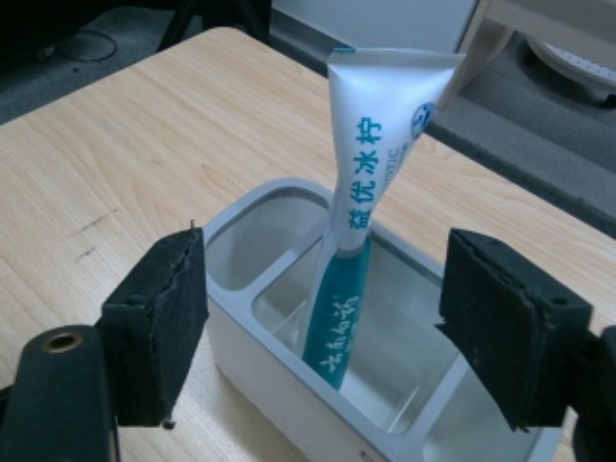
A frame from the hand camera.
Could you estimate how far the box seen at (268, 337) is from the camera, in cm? Around 15.3 centimeters.
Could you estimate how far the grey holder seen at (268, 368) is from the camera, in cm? Around 16.7 centimeters.
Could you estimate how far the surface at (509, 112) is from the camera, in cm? Around 148.0 centimeters.
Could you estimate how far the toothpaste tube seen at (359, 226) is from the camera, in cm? Around 14.6 centimeters.
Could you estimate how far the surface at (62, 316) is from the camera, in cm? Around 26.0 centimeters.
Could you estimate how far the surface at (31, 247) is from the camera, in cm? Around 28.7 centimeters.
